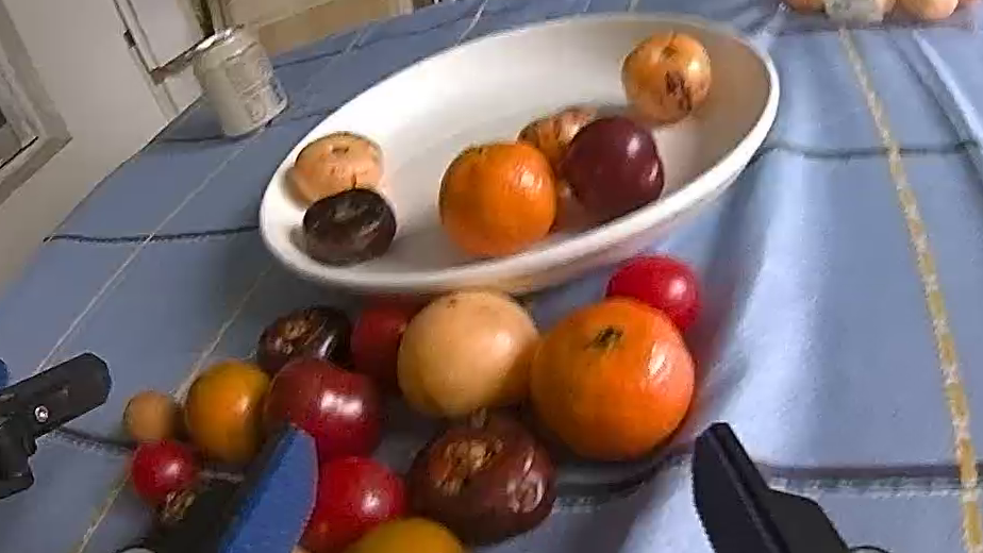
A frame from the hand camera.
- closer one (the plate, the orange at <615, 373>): the orange
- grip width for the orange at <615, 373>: 0.044 meters
